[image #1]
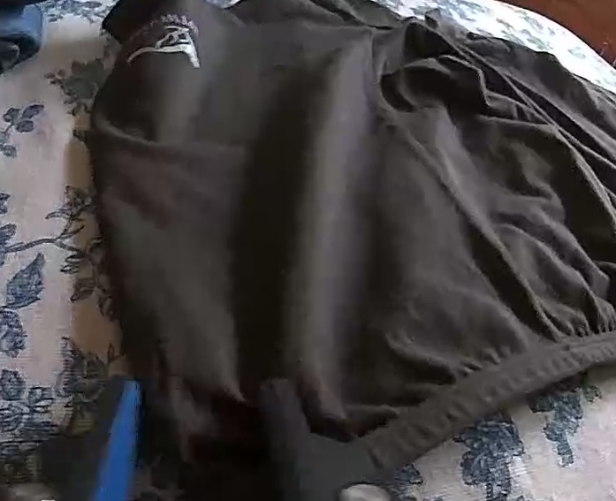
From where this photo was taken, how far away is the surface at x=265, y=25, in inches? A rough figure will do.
11
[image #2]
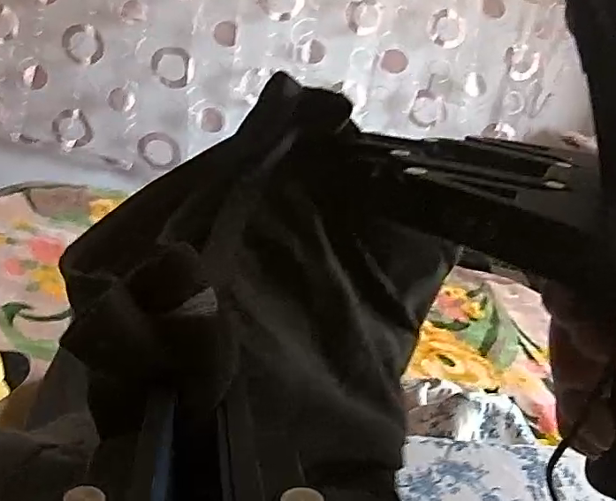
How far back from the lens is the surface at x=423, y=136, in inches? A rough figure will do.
78
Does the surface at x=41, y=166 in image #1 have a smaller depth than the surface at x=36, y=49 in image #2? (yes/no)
yes
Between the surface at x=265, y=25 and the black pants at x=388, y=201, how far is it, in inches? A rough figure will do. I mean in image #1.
6
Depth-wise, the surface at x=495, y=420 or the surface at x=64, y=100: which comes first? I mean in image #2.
surface at x=495, y=420
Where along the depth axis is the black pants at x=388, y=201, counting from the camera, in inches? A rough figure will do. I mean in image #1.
7
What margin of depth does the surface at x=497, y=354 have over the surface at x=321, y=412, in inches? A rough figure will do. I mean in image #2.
39
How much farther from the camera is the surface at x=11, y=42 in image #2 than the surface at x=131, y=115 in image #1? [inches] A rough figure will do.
57
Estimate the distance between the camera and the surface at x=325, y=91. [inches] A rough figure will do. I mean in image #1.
9
